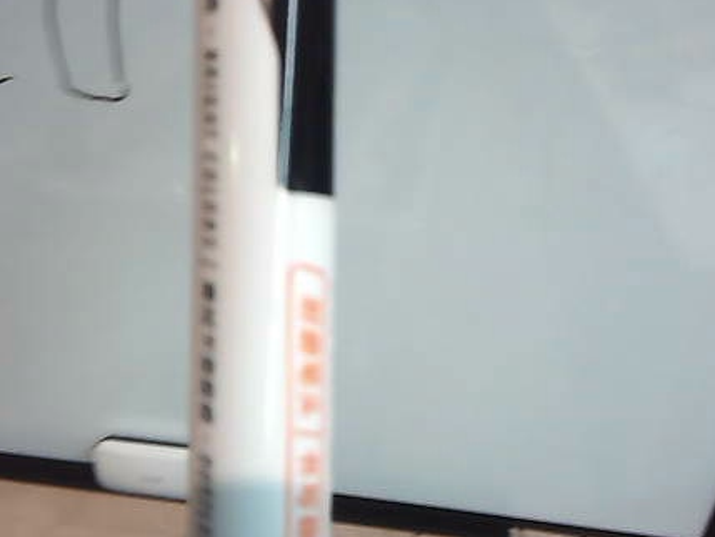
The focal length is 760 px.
Input: For the spot at (394,501) and the spot at (50,14), how much farther from the camera is the first?
Output: Approximately 224 mm
Input: Checking: how far is the spot at (490,224) from my camera right now?
Output: Approximately 647 mm
Input: Let me know the depth of the spot at (560,27).
Output: Approximately 562 mm
Input: Can you tell how far the spot at (485,349) is from the camera?
Output: Approximately 711 mm
